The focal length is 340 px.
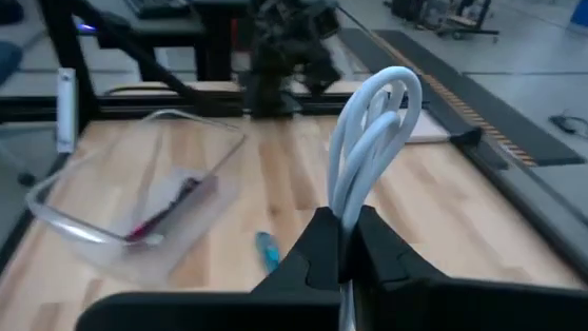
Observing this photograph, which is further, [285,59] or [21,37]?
[21,37]

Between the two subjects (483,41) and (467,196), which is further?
(483,41)

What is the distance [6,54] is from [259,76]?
176.9cm

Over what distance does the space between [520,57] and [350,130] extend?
17.997ft

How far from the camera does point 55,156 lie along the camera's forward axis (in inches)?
24.49

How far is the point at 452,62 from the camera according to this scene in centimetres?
406.6

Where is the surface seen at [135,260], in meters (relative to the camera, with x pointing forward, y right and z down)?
(0.440, -0.206, 0.124)

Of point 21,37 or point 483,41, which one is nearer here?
point 21,37

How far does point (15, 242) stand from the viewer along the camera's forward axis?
45.3cm

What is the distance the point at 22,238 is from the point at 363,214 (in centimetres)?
53.8

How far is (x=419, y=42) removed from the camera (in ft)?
15.037

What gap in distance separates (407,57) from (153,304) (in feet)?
14.657

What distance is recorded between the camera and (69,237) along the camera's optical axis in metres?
0.463

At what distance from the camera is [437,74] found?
371.4 centimetres

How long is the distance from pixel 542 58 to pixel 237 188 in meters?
5.421

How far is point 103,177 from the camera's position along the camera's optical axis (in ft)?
1.855

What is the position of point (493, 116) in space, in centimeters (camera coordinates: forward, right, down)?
(301.2, 180.6, -44.3)

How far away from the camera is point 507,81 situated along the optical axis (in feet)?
12.153

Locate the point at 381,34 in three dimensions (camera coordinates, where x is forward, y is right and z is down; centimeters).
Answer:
(475.1, 124.6, -185.5)

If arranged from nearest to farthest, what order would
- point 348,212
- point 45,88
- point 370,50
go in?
point 348,212
point 45,88
point 370,50

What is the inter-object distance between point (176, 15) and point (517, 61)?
464.7 cm

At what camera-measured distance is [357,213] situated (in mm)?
93

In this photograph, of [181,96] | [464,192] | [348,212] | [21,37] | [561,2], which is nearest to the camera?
[348,212]
